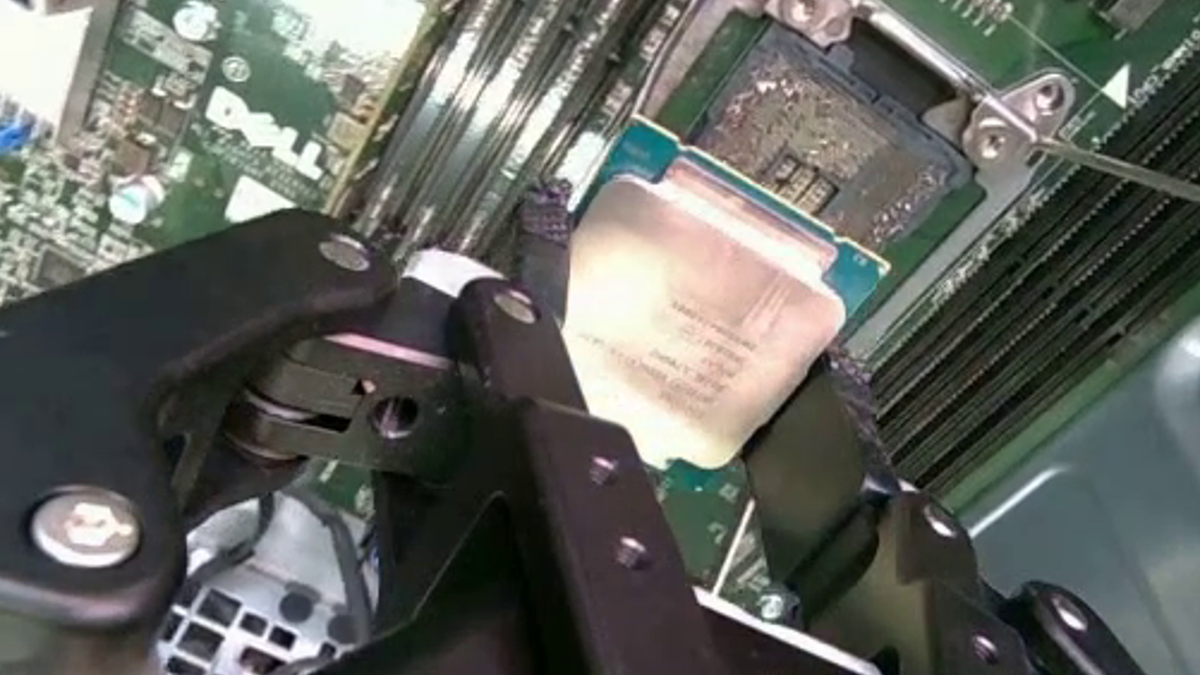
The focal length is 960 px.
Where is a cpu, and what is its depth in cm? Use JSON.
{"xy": [700, 309], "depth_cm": 14.4}
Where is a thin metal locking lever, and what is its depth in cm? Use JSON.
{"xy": [1150, 178], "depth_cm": 15.4}
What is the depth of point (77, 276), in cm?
22.9
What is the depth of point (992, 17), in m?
0.177
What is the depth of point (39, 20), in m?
0.186
